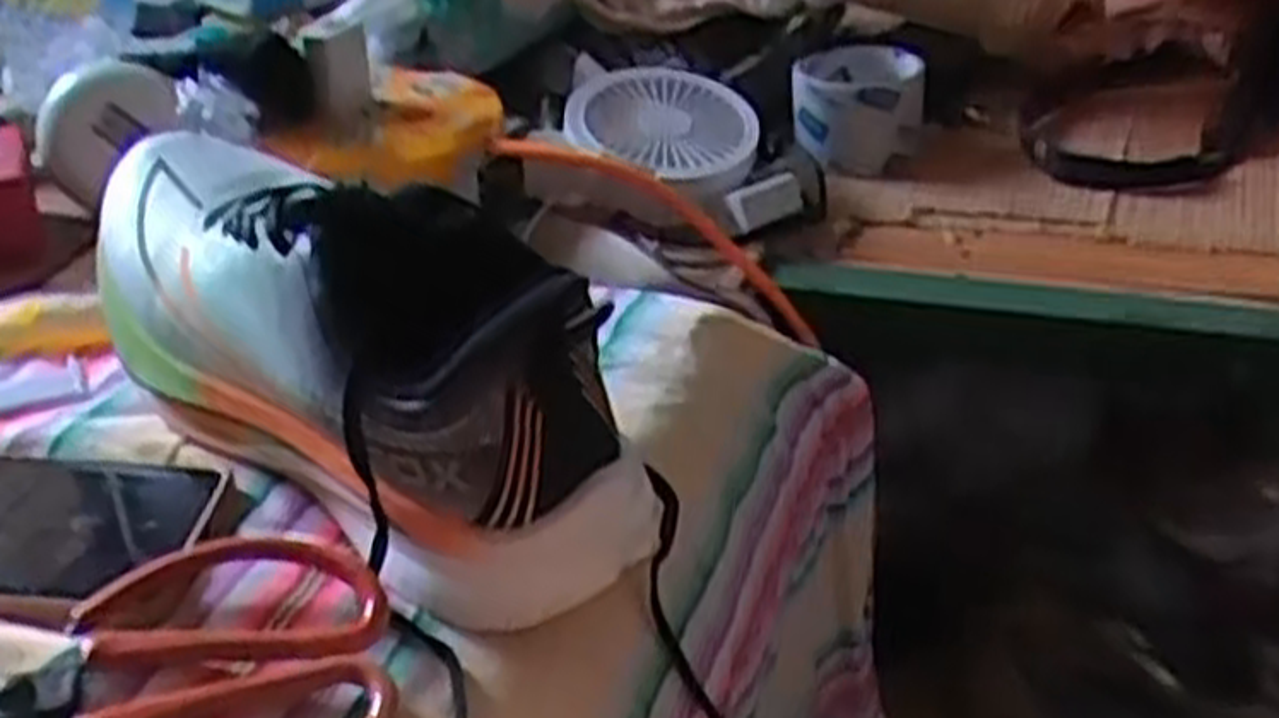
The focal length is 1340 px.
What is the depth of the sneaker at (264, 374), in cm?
49.1
